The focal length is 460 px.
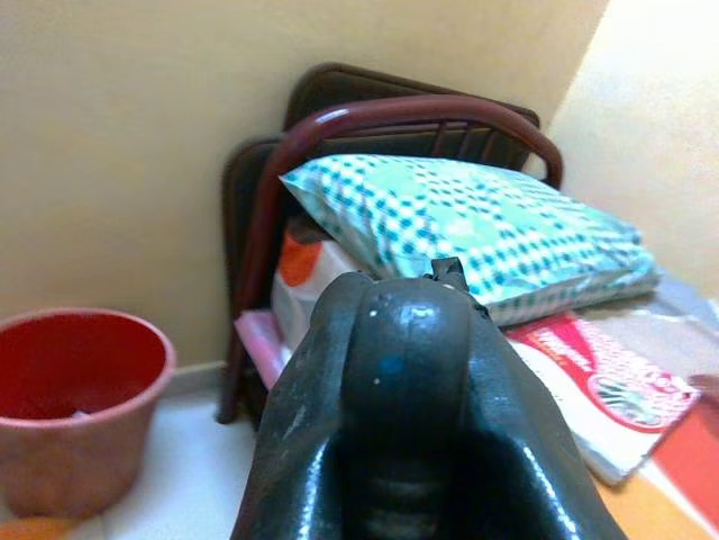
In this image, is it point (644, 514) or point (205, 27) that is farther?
point (205, 27)

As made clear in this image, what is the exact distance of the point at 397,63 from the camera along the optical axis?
90.2cm

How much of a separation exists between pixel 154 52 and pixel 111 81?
78mm

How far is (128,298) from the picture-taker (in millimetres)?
873

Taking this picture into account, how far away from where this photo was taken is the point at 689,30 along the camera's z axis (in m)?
0.973

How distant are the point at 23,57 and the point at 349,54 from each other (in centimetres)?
50.7

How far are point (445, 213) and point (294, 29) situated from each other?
440 millimetres

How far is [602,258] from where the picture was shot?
72.1 cm

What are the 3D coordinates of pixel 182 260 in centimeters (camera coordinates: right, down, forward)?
(-34.9, -0.3, 88.8)

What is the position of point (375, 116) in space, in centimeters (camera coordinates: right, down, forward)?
(2.3, -25.4, 80.3)

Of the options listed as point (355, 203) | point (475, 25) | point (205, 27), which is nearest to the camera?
point (355, 203)

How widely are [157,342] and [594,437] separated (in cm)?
69.6

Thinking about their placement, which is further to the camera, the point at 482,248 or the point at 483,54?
the point at 483,54

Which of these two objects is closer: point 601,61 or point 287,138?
point 287,138

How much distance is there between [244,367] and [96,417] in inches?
11.82

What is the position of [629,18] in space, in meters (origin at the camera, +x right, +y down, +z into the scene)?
(0.617, -0.561, 1.064)

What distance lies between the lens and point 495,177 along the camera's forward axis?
31.54 inches

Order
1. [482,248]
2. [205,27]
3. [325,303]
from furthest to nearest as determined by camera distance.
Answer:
1. [205,27]
2. [482,248]
3. [325,303]

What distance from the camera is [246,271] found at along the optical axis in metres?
0.835

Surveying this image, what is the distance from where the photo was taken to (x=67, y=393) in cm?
86.5

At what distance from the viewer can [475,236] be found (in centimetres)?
58.1

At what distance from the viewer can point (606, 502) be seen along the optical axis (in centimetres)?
43.6

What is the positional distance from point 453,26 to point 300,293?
0.620 meters
